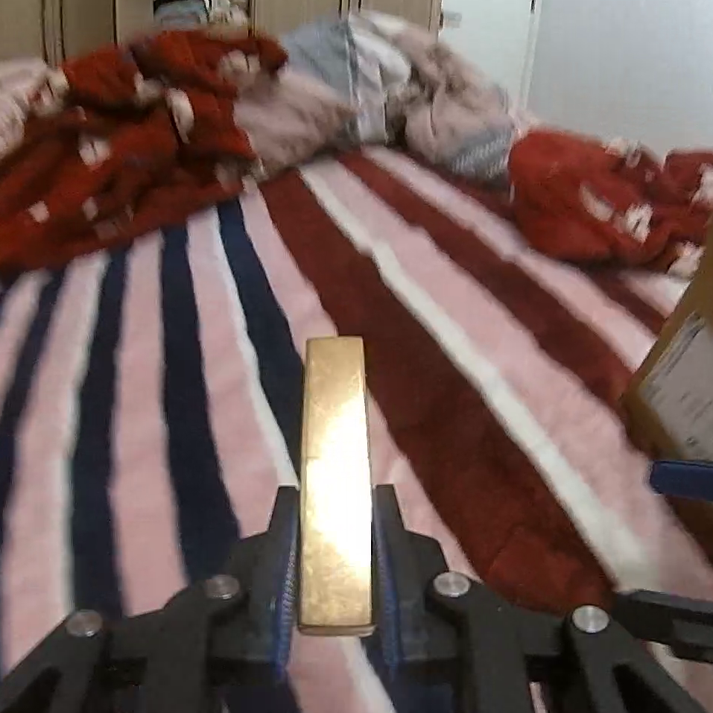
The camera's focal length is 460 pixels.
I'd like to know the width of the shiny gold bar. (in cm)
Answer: roughly 1.7 cm
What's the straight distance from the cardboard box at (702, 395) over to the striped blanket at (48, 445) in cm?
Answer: roughly 43.1 cm
